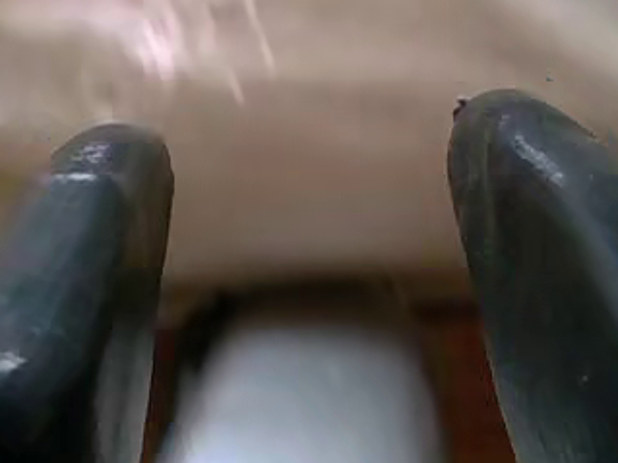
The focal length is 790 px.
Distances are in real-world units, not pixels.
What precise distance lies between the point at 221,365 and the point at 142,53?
8.4 cm

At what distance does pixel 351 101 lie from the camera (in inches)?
6.64

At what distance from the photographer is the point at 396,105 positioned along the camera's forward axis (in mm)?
168

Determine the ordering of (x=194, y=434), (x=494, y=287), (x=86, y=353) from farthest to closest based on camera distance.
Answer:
(x=194, y=434)
(x=494, y=287)
(x=86, y=353)

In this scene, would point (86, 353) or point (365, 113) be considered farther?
point (365, 113)

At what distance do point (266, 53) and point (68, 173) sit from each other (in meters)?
0.103

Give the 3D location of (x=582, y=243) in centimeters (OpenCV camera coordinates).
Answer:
(2.2, 0.1, 6.4)

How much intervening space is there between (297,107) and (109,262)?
0.111m

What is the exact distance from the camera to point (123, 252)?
6.7 centimetres

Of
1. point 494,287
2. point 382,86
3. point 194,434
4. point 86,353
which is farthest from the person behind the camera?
point 194,434

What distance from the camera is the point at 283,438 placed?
186 millimetres

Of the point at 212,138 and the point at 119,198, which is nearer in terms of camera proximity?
the point at 119,198

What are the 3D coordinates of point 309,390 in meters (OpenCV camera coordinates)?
(-0.001, 0.041, 0.196)

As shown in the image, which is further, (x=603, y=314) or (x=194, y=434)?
(x=194, y=434)

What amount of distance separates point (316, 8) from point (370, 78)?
19 mm

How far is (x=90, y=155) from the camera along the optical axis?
77 millimetres

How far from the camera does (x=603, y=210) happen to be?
6.5 centimetres

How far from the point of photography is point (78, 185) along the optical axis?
0.071 meters

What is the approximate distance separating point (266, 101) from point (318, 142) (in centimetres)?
1.5

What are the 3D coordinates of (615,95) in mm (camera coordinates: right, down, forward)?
(65, -29, 165)

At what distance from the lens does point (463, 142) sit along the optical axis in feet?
0.298

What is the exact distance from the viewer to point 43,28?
174 millimetres
